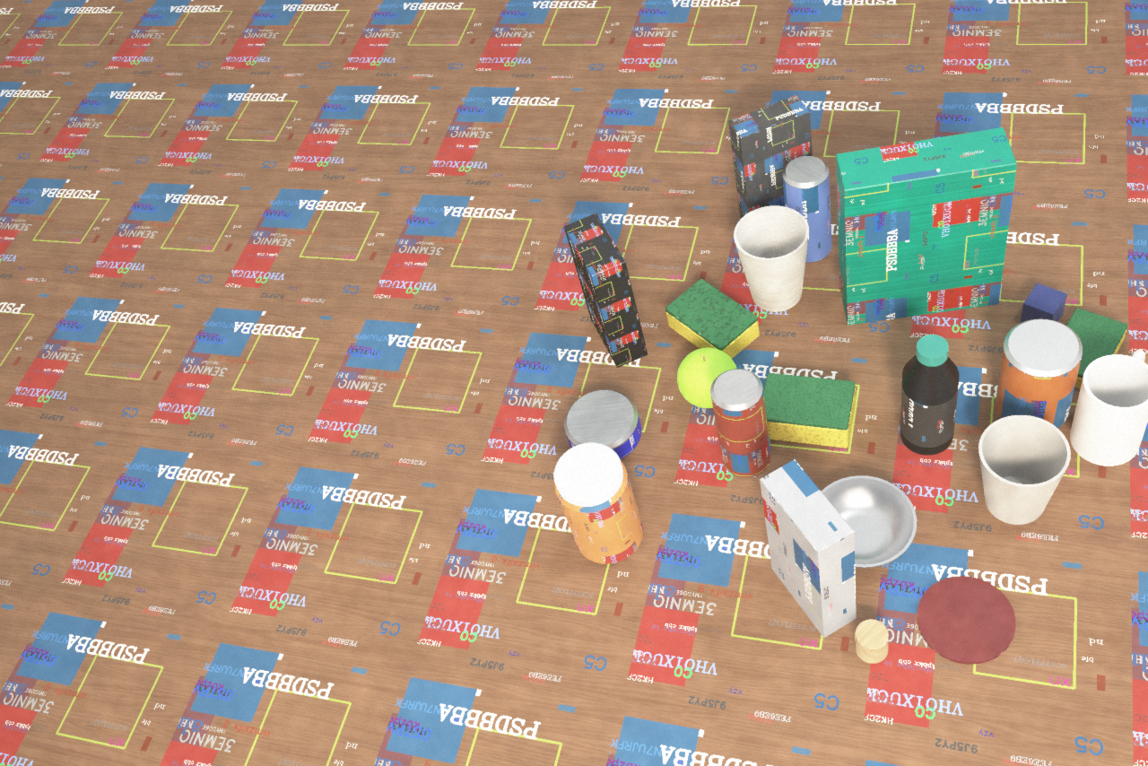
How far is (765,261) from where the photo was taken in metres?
1.323

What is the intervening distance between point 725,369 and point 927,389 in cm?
22.9

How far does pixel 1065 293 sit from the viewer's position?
1.300 metres

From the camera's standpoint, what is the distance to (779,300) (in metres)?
1.387

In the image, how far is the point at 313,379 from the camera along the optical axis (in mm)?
1491

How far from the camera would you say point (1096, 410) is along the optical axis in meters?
1.146

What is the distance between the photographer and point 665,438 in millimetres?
1331

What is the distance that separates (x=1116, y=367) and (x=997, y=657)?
0.317 meters

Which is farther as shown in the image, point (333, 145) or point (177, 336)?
point (333, 145)

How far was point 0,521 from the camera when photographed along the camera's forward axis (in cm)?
145.3

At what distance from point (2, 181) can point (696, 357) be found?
1.232 meters

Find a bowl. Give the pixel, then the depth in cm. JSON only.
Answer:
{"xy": [874, 517], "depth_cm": 121.5}

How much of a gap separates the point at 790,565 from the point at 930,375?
23.4 centimetres

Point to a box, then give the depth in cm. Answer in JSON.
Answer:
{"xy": [810, 547], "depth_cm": 103.1}

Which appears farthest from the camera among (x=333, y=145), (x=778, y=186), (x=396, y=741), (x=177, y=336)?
(x=333, y=145)

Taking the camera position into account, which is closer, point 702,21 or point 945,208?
point 945,208

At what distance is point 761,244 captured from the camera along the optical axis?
140.4cm

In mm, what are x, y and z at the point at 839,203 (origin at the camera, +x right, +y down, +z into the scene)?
(288, -196, 1278)

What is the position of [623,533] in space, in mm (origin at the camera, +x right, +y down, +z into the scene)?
(51, 154, 1207)
